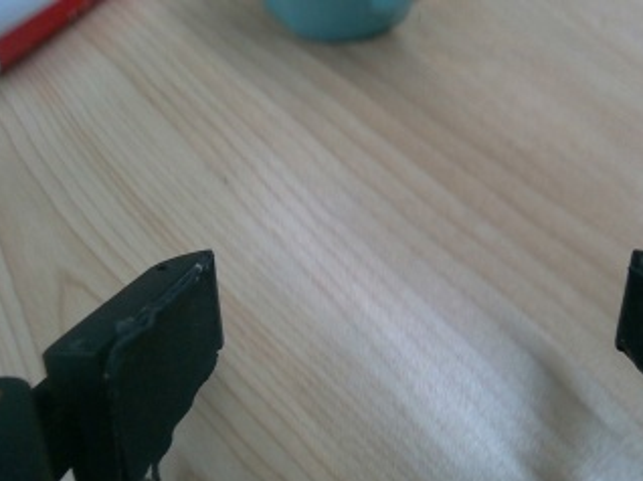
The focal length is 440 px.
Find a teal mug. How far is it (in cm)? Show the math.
Location: (330, 21)
Opposite edges: (282, 20), (399, 20)
Apparent span = 399 - 282 = 117 px
Actual span ≈ 5.2 cm
Distance = focal length · actual span / apparent span = 440 · 5.2 / 117 = 19.6 cm
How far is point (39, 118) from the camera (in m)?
0.171
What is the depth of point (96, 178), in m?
0.155
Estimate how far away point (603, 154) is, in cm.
15.8
